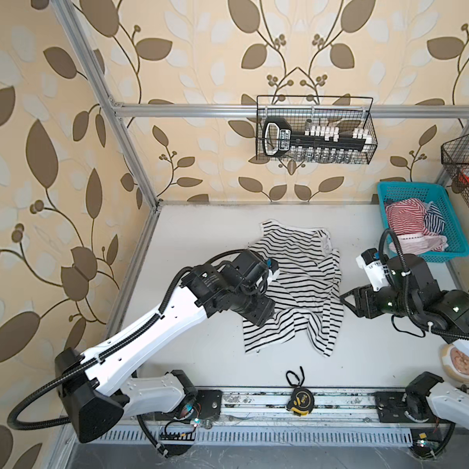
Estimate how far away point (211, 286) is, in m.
0.491
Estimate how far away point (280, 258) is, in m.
1.042
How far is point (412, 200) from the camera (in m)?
1.145
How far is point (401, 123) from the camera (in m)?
0.979
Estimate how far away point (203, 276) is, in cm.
50.3
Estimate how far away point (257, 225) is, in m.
1.151
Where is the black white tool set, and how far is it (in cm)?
(315, 144), 84.9 cm
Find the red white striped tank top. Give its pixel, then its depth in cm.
(406, 217), 107.3 cm
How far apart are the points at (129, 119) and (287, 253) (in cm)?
71.6
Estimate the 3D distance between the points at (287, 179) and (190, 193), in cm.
41.5
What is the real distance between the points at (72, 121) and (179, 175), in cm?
42.8
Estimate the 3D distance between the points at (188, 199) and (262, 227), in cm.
36.2
